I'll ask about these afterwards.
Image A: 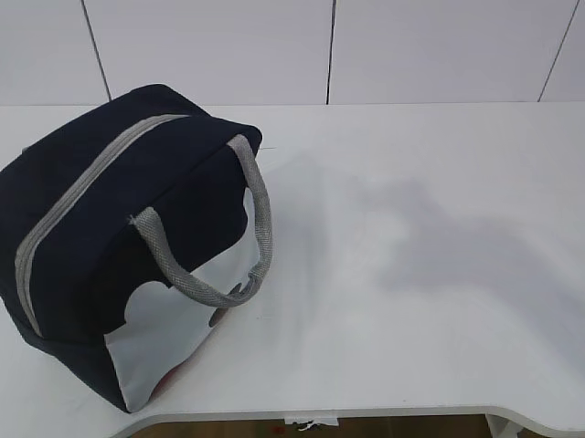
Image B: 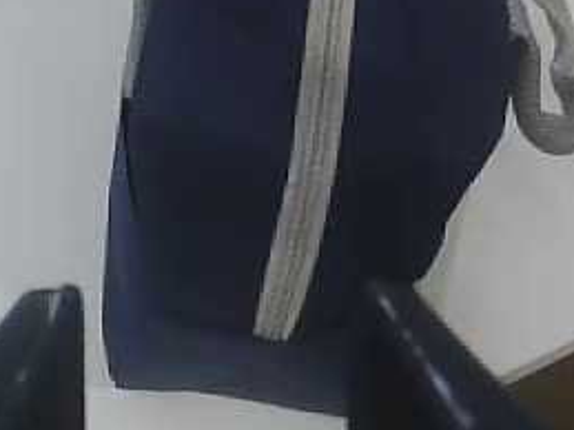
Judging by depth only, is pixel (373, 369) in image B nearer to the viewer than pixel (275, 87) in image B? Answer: yes
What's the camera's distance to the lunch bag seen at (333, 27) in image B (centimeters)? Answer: 35.6cm
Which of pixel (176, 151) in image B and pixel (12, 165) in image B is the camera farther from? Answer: pixel (12, 165) in image B
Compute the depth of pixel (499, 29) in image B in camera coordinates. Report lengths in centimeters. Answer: 36.1cm
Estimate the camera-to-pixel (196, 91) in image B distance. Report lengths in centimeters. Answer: 34.7cm
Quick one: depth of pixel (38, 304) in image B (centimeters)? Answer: 11.0cm
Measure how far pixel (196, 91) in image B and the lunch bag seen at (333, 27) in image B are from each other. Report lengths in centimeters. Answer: 5.1cm
